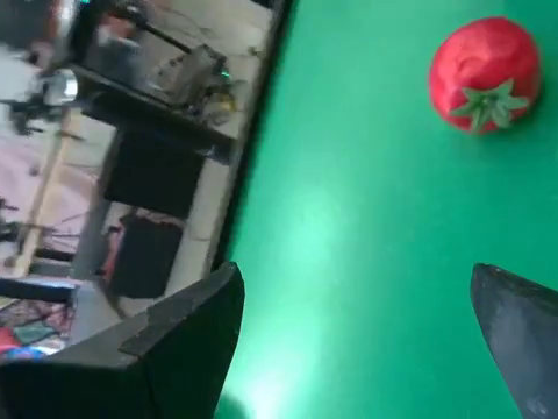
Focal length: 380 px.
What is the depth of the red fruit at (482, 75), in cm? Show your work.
True size ≈ 6.3 cm
Edge pixels: (429, 75), (539, 75)
Size in the image = 539 - 429 = 110 px
Distance = focal length × true size / size in the image = 380 × 6.3 / 110 = 21.8 cm
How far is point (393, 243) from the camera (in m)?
0.303
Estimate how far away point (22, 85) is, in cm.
278.6
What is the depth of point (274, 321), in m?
0.388
